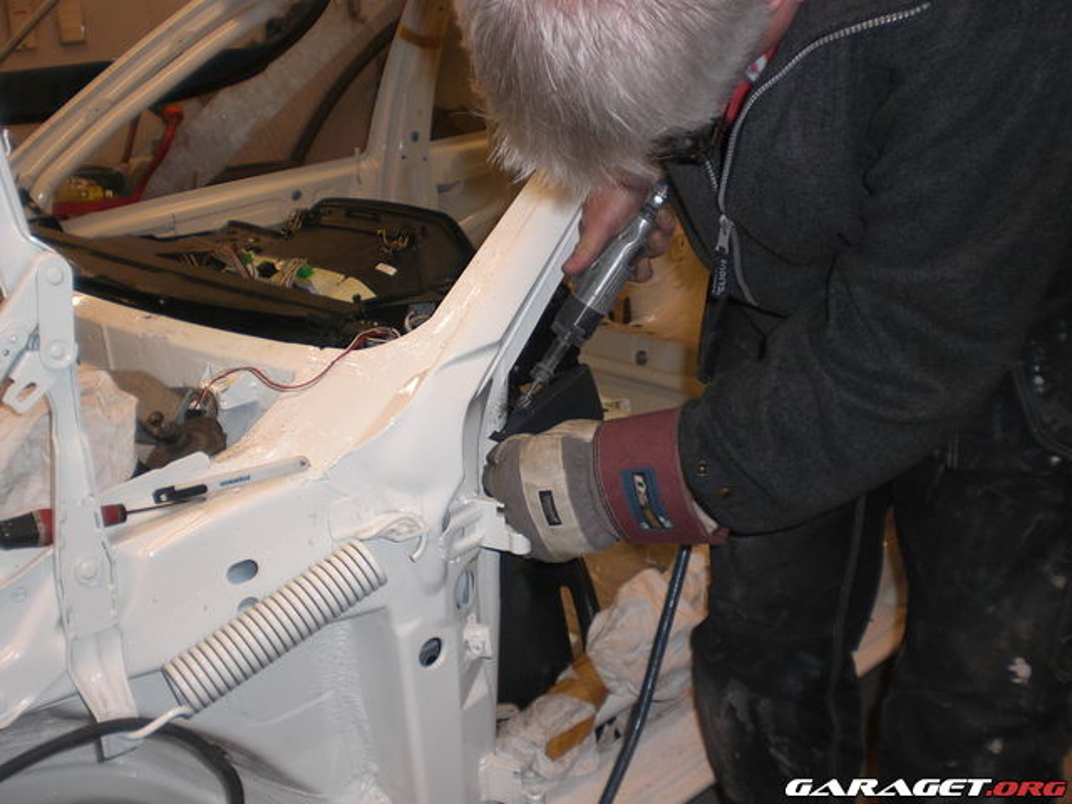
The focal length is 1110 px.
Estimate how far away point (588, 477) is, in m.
0.855
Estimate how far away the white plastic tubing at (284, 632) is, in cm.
83.0
